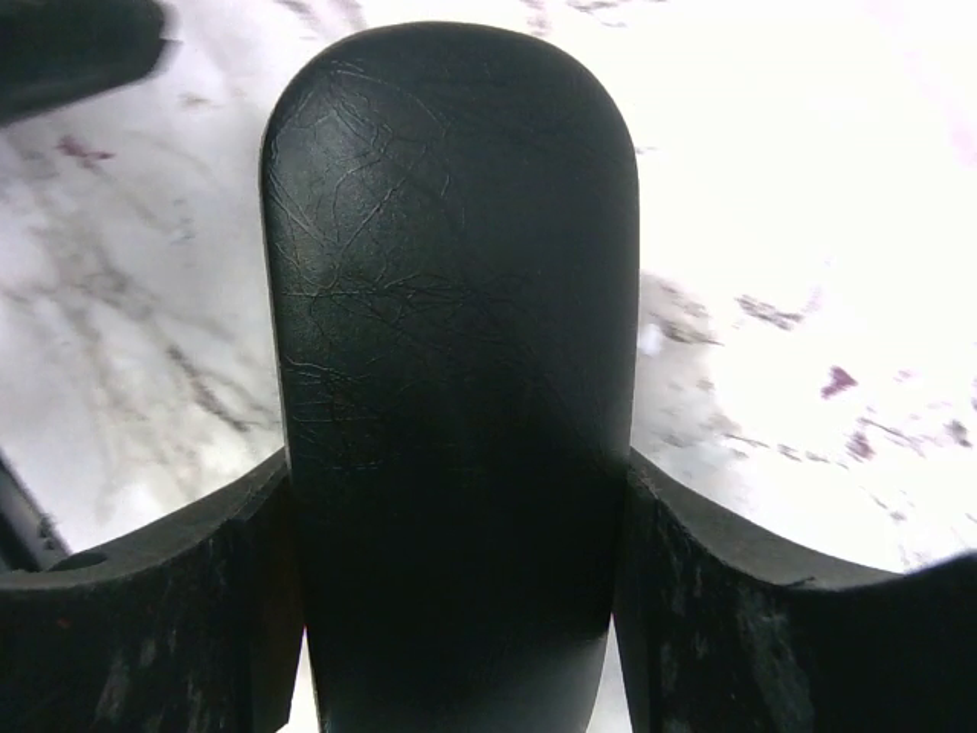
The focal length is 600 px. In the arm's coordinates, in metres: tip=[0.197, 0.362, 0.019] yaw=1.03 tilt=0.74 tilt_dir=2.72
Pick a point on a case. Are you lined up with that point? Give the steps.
Case: at (451, 306)
Going straight down, the gripper lands at: (469, 449)
Offset right in the picture ≈ 0.006 m (measured parallel to the ground, though from here the point appears left of the landing spot)
Offset up in the picture ≈ 0.036 m
Picture right, in the arm's axes = (cos(yaw), sin(yaw)) = (cos(1.03), sin(1.03)) = (0.515, 0.857)
Picture up, in the arm's axes = (-sin(yaw), cos(yaw)) = (-0.857, 0.515)
Move = offset right × picture right + offset up × picture up = 0.006 × (0.515, 0.857) + 0.036 × (-0.857, 0.515) = (-0.028, 0.024) m
New position = tip + move = (0.197, 0.362) + (-0.028, 0.024) = (0.169, 0.386) m
Distance to move = √((-0.028)² + 0.024²) = 0.037 m
Lined up (within 0.02 m)? 0.037 ≥ 0.02, so no
